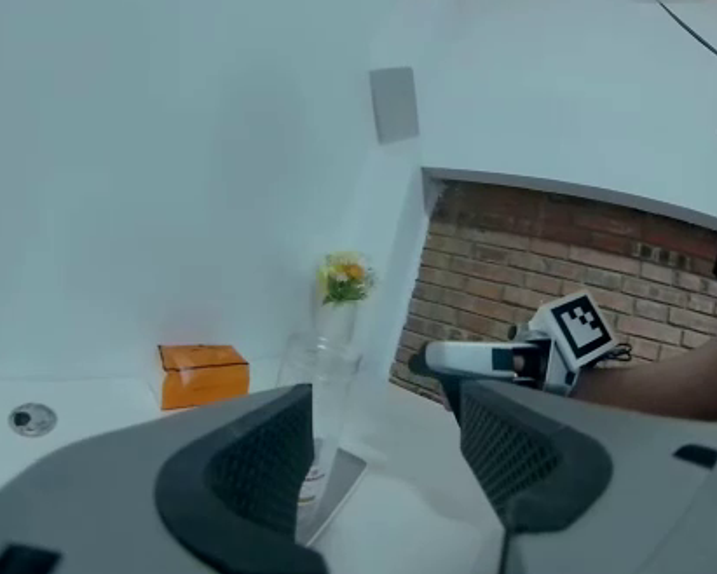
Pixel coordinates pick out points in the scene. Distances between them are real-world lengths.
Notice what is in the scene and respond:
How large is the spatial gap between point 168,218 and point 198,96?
0.696ft

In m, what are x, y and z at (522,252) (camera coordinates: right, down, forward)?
(0.520, -0.105, 0.736)

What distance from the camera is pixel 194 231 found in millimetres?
433

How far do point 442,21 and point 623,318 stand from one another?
47.28 inches

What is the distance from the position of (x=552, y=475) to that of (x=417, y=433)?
1.713 feet

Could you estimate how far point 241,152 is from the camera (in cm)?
45.7

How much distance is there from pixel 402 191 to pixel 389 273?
0.820 ft

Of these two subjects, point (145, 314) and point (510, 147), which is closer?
point (145, 314)

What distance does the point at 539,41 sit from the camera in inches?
21.82

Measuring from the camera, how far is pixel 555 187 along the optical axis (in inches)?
23.54

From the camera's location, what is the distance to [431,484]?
35.0 cm

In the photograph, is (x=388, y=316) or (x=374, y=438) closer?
(x=374, y=438)

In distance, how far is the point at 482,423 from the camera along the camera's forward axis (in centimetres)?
7.8

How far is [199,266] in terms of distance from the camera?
1.510 ft

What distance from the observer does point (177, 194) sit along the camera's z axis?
38.6 cm

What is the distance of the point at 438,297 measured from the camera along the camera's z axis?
869mm

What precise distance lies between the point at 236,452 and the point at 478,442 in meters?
0.077

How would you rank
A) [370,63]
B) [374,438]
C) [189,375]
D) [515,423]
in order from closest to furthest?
[515,423] → [189,375] → [374,438] → [370,63]

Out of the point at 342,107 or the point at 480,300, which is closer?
the point at 342,107

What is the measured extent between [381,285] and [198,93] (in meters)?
0.623

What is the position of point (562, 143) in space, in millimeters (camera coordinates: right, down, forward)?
(569, -399, 546)

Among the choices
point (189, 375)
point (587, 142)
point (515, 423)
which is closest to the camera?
point (515, 423)

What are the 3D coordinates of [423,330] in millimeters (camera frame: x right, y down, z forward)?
(220, 153, 888)
